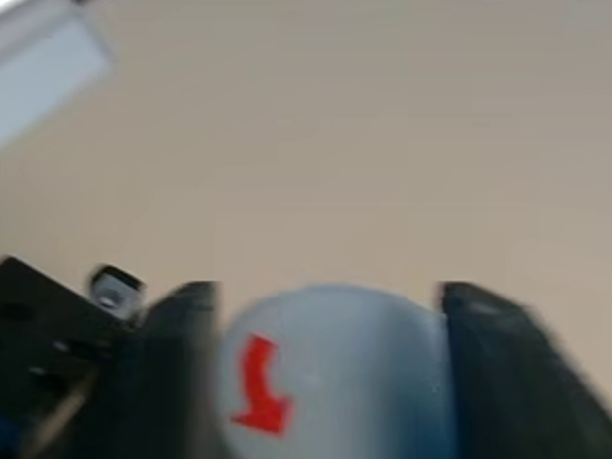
From where the picture was taken, the surface at (279, 348) is about 0.129 metres away.
From the viewpoint of this photo, the surface at (257, 284) is 0.398 metres away.
The 3D distance between the ribbed grey cap at (330, 415) and the surface at (572, 457) comes to 0.042 metres.
